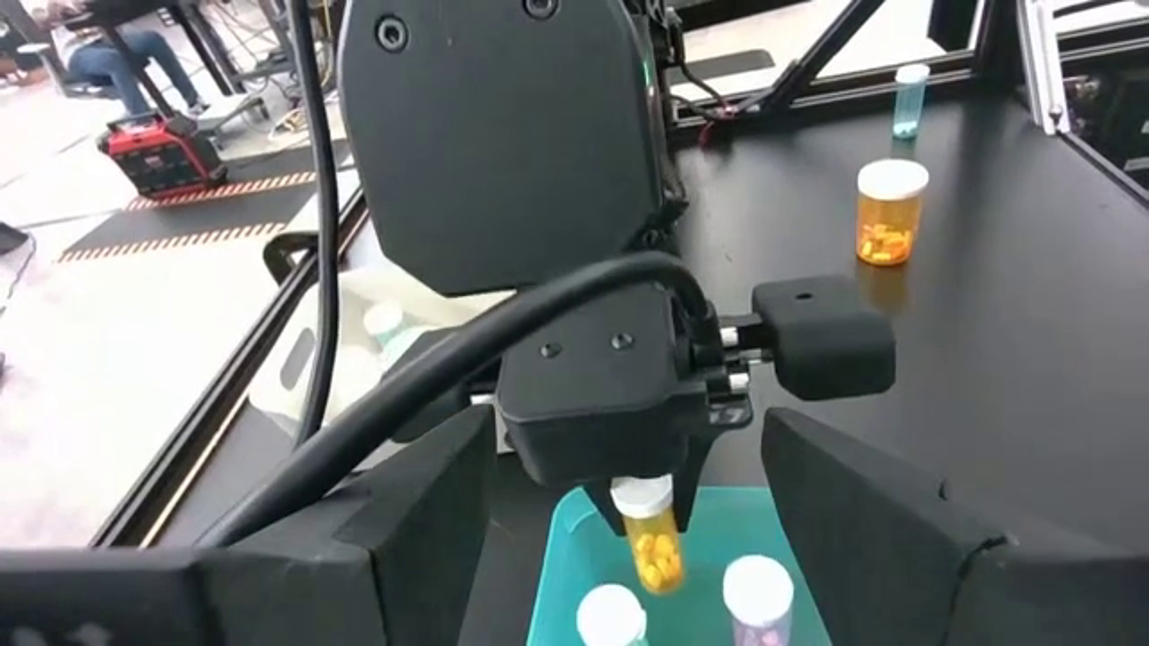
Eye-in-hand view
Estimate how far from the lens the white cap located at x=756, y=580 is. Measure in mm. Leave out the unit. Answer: 244
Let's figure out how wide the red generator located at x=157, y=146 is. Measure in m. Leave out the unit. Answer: 0.491
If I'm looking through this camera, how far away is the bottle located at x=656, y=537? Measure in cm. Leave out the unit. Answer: 24.6
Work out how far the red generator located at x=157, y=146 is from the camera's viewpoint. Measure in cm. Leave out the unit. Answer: 306.0
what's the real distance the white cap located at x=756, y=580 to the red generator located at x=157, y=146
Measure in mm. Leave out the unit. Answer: 3806
